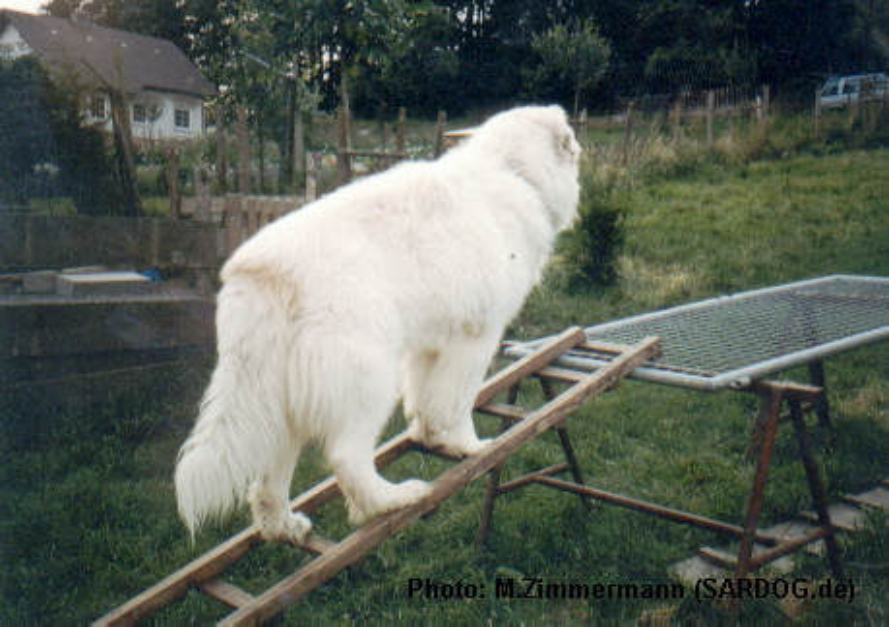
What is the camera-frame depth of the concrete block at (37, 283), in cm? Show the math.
Edge pixels: (22, 281), (56, 281)
Actual span across the view ≈ 22.9 cm
Span in the image = 56 − 22 = 34 px
Focal length ≈ 710 px
Depth = focal length × actual span / span in the image = 710 × 22.9 / 34 = 478.2 cm
